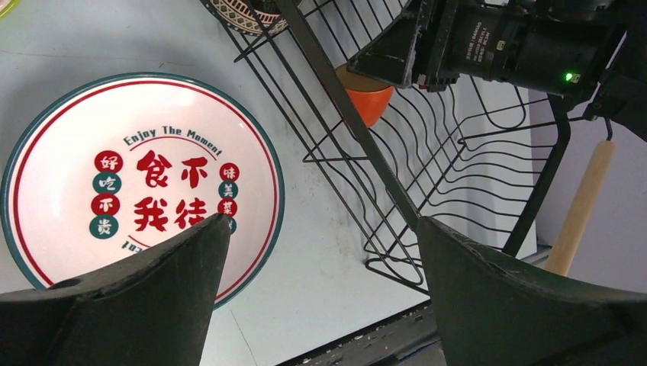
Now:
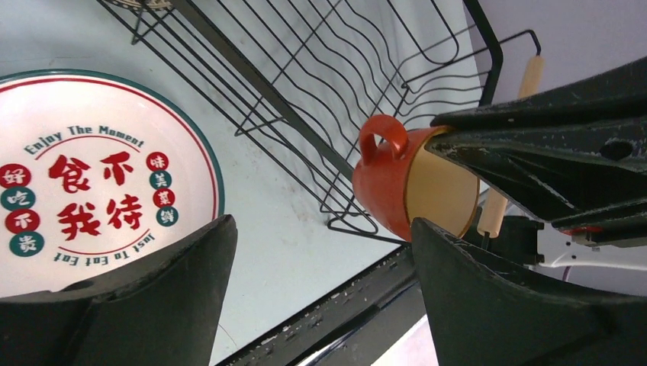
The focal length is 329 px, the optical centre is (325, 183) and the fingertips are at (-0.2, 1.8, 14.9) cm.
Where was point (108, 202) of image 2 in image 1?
[179, 202]
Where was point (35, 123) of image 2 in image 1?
[138, 118]
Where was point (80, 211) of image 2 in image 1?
[154, 205]
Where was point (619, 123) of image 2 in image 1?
out of view
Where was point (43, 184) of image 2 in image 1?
[130, 174]
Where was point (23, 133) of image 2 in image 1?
[126, 125]
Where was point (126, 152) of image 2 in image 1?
[204, 158]
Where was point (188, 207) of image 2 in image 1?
[247, 221]
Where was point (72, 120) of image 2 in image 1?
[169, 120]
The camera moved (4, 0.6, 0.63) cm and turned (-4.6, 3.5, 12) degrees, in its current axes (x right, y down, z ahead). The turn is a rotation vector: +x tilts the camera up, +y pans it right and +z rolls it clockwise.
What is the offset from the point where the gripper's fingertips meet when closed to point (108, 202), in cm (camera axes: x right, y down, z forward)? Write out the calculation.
Same point in image 1: (179, 202)
Lens distortion: small
Without the rotation = (179, 202) rotated by (4.6, -3.5, -12) degrees = (160, 209)
Disparity in x = 160 - 108 = 52 px
Pixels from centre = 160 - 325 = -165 px
Depth = (focal length * move right - pixels from centre * move ahead) / disparity = (329 * 4 - (-165) * 0.63) / 52 = (1316 - (-103.95)) / 52 = 1419.95 / 52 = 27.3 cm
Right of the camera: about -18.2 cm
Down from the camera: about 1.6 cm
Offset = (right, down, depth) - fingertips = (-18.2, 1.6, 27.3) - (-0.2, 1.8, 14.9) = (-18.0, -0.2, 12.4) cm
If I closed now, would that point be between the fingertips? no
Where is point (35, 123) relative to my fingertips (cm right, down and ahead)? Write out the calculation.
Same point in image 1: (138, 118)
Lens distortion: small
Without the rotation = (138, 118) rotated by (4.6, -3.5, -12) degrees = (95, 132)
Disparity in x = 95 - 35 = 60 px
Pixels from centre = 95 - 325 = -230 px
Depth = (focal length * move right - pixels from centre * move ahead) / disparity = (329 * 4 - (-230) * 0.63) / 60 = (1316 - (-144.9)) / 60 = 1460.9 / 60 = 24.3 cm
Right of the camera: about -21.7 cm
Down from the camera: about -4.5 cm
Offset = (right, down, depth) - fingertips = (-21.7, -4.5, 24.3) - (-0.2, 1.8, 14.9) = (-21.5, -6.3, 9.4) cm
If I closed now, would that point be between the fingertips? no
